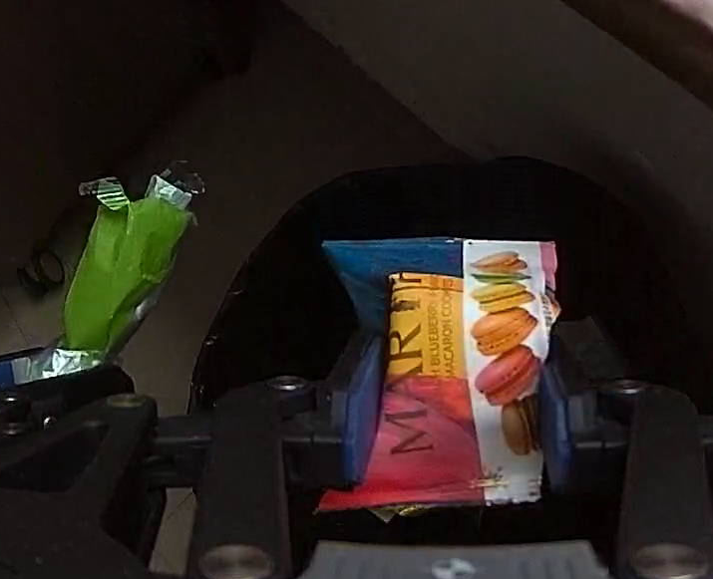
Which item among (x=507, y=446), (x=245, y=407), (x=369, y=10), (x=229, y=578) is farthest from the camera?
(x=369, y=10)

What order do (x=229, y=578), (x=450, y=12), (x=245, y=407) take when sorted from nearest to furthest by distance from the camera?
(x=229, y=578), (x=245, y=407), (x=450, y=12)

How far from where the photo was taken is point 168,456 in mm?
93

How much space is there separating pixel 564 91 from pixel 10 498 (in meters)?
0.343

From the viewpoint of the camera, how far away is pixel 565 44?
29.7 cm

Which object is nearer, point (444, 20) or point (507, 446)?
point (507, 446)

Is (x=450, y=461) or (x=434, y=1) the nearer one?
(x=450, y=461)

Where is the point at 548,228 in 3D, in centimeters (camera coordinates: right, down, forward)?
(11.3, -3.5, 43.0)

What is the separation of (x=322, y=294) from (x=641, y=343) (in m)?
0.202

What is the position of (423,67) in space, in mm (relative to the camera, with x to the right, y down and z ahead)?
(52, -176, 572)

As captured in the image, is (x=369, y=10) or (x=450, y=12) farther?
(x=369, y=10)

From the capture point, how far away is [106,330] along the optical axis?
22.8cm

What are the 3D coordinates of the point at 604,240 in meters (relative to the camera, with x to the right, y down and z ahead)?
(0.137, -0.025, 0.396)

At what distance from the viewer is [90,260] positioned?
22.9 centimetres

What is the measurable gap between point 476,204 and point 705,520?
384mm

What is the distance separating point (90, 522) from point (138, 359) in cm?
91.2

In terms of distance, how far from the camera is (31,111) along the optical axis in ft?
2.627

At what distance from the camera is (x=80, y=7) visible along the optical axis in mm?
745

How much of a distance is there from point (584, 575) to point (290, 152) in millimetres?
880

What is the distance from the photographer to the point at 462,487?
130 mm

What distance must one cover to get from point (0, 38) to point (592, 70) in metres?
0.651

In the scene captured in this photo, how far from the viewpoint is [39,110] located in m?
0.805

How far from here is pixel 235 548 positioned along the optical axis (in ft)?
0.215
